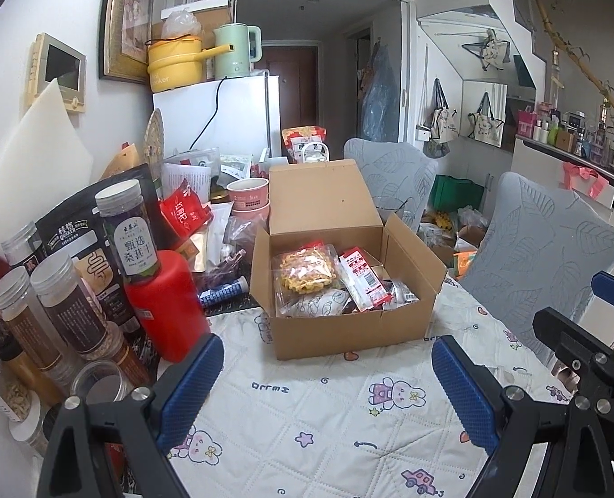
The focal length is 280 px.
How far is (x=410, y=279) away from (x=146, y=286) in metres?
0.397

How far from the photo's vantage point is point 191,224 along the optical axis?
53.8cm

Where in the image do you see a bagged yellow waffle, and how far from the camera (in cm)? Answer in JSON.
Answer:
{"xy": [304, 268], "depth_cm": 44.2}

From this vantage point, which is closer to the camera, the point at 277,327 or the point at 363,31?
the point at 277,327

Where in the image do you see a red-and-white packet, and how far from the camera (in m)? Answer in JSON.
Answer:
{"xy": [366, 280], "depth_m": 0.437}

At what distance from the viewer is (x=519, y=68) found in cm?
165.2

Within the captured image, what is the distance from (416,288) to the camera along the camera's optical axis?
41.3 centimetres

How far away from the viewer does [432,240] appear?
1.701 meters

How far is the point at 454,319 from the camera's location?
0.407 m

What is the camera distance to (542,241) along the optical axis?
1.750ft

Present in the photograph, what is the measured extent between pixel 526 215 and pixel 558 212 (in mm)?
104

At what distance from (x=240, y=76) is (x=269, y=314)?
0.962 meters

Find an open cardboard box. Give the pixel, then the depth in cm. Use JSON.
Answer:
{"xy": [348, 335], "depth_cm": 35.3}

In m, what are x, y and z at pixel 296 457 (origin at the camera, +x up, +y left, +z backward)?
(-0.234, 0.016, -0.243)

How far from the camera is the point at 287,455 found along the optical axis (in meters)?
0.245

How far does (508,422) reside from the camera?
0.050 meters

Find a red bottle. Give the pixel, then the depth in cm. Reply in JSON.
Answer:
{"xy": [165, 304], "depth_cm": 31.2}

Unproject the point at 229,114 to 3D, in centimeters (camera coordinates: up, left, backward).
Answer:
(52.0, 30.6, -94.5)

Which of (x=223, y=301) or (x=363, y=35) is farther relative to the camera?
(x=363, y=35)

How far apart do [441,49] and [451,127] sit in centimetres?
69.5

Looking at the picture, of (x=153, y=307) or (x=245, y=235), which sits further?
(x=245, y=235)
